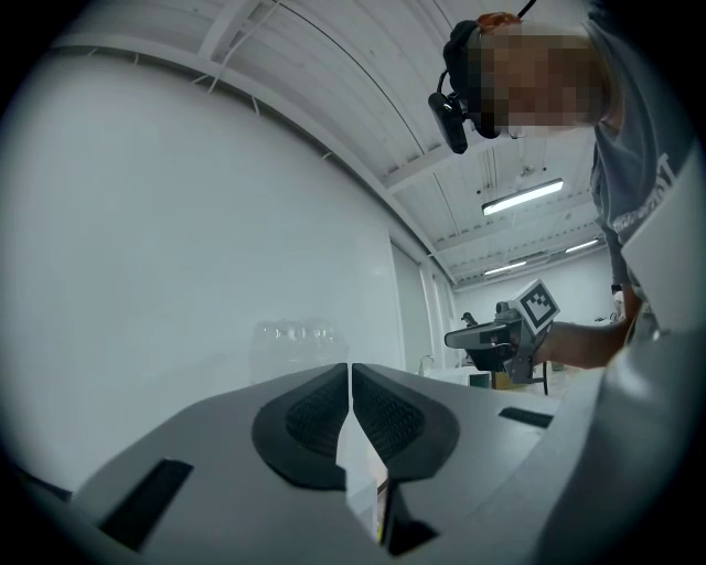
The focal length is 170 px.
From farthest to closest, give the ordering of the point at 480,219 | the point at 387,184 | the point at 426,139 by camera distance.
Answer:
the point at 480,219, the point at 387,184, the point at 426,139

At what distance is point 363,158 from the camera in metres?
1.317

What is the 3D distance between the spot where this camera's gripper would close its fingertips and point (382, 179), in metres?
1.815

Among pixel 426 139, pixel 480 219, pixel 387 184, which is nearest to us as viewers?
pixel 426 139

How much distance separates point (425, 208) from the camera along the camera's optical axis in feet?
6.126

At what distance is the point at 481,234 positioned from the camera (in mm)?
2078

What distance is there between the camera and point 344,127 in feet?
3.425

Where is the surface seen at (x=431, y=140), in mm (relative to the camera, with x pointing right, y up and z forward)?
(711, 1235, 1107)

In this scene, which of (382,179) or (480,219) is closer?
(382,179)

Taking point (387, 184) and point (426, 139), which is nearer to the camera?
point (426, 139)

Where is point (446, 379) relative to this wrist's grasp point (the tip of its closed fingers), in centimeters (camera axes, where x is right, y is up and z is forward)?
(93.7, -90.4, 126.6)

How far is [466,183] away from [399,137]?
930mm

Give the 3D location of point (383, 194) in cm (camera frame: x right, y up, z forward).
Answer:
(32.8, 86.8, 152.6)

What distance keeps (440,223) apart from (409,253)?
0.614 m

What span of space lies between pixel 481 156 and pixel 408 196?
2.887 ft

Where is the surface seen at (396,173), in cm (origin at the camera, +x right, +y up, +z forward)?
(44.7, 104.8, 141.5)

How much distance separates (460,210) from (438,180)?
0.635 m

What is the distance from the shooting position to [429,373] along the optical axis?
1.459 metres

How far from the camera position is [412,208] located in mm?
1879

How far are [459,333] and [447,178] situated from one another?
188.1cm

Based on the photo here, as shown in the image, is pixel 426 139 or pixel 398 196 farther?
pixel 398 196

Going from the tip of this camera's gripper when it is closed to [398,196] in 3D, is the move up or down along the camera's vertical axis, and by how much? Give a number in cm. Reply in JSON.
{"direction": "up", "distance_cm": 101.6}

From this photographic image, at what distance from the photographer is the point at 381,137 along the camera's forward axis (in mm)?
1126

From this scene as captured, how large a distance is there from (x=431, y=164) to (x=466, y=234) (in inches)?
60.51

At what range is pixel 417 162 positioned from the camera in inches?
50.16

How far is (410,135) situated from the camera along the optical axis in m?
1.086
